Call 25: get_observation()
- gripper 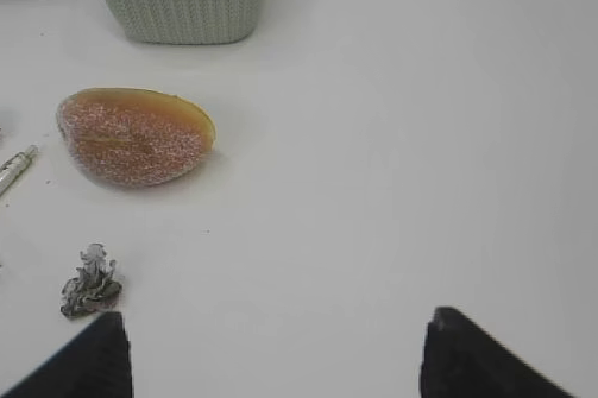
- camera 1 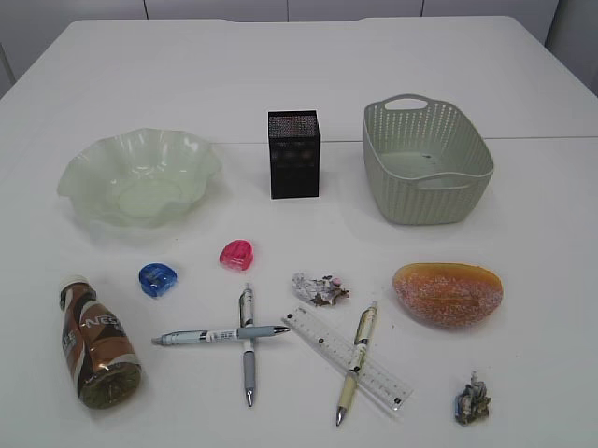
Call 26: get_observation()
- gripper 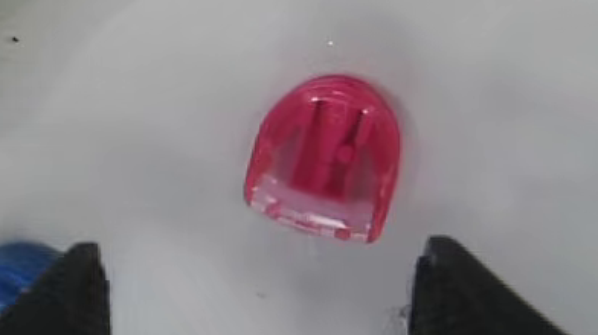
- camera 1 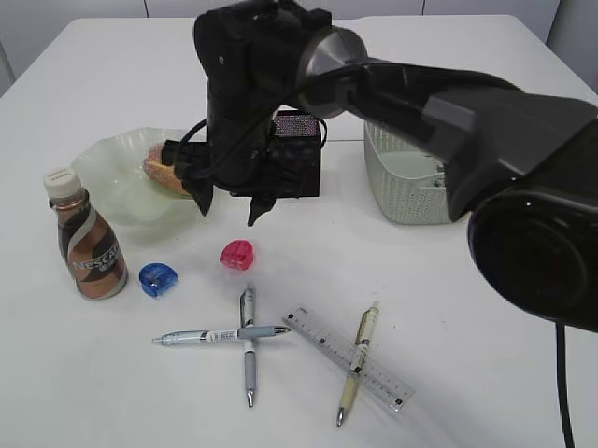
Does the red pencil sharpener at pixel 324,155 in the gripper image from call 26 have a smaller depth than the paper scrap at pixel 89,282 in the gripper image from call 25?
Yes.
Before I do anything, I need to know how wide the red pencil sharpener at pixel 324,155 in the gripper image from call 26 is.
Around 1.4 inches.
